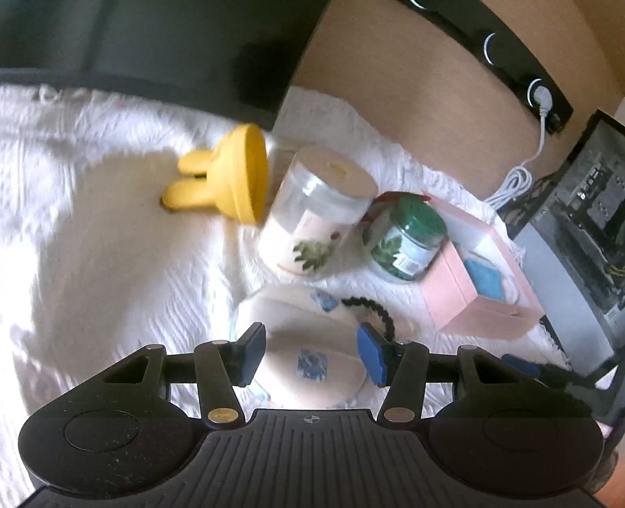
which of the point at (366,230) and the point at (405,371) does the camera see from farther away The point at (366,230).
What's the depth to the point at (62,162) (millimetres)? 166 millimeters.
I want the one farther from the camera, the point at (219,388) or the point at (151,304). The point at (151,304).
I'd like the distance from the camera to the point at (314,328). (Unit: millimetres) 191 millimeters.
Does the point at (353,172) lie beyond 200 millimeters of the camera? Yes.
